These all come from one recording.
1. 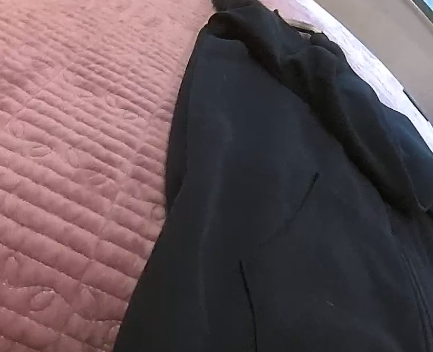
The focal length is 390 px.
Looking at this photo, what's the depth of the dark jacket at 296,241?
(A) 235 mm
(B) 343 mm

A

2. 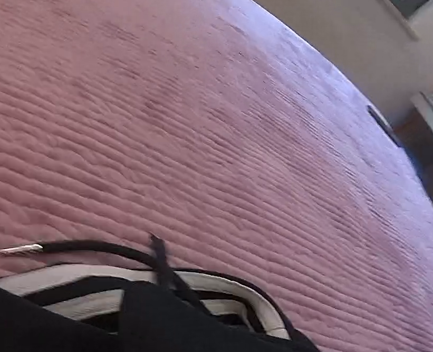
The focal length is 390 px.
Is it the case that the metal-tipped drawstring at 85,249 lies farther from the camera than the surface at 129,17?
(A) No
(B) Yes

A

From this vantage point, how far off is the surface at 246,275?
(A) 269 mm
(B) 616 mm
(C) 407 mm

A

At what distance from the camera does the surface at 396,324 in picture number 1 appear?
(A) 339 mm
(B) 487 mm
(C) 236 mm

C

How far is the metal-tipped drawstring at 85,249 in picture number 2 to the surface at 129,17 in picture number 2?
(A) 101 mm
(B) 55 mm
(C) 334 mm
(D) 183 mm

C

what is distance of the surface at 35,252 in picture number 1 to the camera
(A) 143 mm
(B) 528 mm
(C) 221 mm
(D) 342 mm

A

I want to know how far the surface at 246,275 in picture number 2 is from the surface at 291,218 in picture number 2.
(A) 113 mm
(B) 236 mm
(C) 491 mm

A

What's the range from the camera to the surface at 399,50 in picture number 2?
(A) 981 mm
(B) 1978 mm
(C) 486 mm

B

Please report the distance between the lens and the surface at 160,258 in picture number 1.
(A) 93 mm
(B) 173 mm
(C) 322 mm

B

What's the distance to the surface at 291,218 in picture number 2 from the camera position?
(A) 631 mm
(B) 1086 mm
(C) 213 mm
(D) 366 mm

D

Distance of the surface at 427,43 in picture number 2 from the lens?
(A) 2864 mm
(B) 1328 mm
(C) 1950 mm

C

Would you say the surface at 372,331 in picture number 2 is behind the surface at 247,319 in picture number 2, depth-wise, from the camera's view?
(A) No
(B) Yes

B

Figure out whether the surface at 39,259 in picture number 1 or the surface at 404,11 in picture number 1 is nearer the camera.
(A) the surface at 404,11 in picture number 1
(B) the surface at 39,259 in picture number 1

B

